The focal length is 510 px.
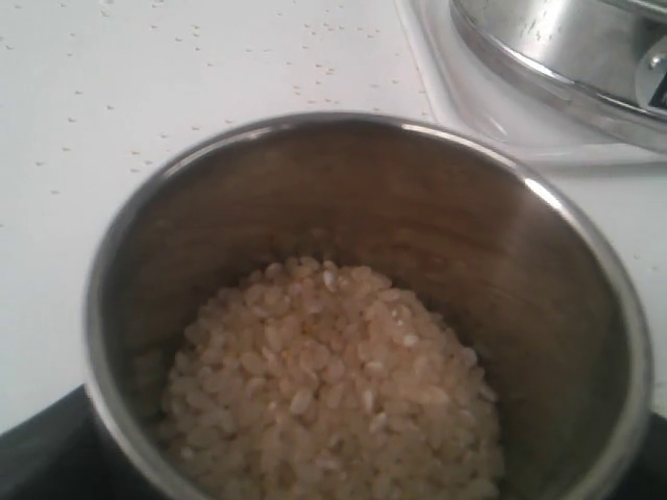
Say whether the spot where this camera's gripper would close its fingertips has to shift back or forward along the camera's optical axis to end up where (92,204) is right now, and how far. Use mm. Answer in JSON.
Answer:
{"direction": "forward", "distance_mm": 48}

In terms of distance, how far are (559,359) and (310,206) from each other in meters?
0.057

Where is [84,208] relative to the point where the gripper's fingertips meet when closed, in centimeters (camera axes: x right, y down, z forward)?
(-8.2, -3.8, 4.7)

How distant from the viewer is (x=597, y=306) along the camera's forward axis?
0.084 meters

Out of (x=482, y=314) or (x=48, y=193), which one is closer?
(x=482, y=314)

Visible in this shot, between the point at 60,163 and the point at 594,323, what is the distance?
0.559ft

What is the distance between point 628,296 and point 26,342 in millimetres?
141

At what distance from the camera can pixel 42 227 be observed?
0.529 ft

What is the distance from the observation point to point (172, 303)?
102 millimetres

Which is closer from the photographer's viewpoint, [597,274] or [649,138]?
[597,274]

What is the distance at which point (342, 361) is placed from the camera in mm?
99

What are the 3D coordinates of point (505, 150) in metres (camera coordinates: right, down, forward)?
(0.060, -0.026, 0.178)

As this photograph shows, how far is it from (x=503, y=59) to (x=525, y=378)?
5.31 inches

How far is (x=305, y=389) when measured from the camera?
9.2 cm

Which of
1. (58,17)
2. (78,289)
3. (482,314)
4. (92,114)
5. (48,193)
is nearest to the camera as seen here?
(482,314)

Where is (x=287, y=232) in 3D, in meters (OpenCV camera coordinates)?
(-0.010, 0.001, 0.117)

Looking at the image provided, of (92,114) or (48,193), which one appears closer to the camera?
(48,193)

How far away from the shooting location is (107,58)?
21.7 cm

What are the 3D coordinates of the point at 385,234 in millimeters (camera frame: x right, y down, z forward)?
(12, 2, 116)

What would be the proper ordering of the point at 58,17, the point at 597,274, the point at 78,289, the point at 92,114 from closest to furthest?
the point at 597,274, the point at 78,289, the point at 92,114, the point at 58,17

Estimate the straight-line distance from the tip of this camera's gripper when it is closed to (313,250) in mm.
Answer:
27

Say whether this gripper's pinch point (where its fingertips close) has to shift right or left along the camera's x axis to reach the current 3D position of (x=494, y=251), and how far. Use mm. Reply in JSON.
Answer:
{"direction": "right", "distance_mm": 31}

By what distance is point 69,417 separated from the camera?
68mm

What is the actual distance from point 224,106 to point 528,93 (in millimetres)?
116

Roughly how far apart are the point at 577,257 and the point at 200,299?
7.5 cm

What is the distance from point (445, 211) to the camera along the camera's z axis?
10.7 cm

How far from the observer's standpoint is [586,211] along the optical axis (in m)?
0.177
